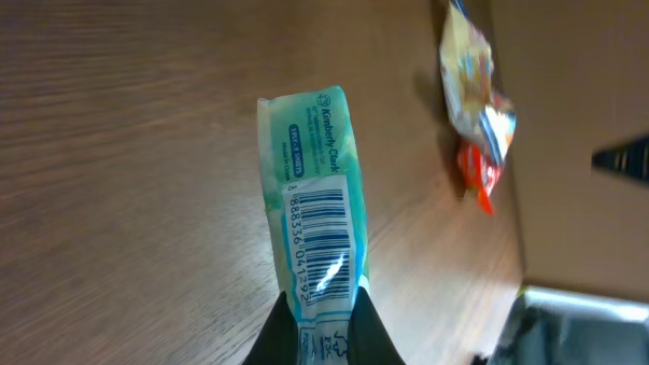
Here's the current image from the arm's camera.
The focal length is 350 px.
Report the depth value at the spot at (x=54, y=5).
Roughly 17.1 centimeters.

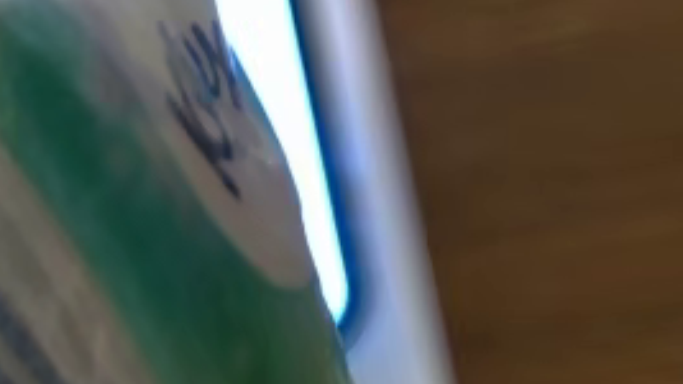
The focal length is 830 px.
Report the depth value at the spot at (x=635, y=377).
Roughly 19.1 centimeters.

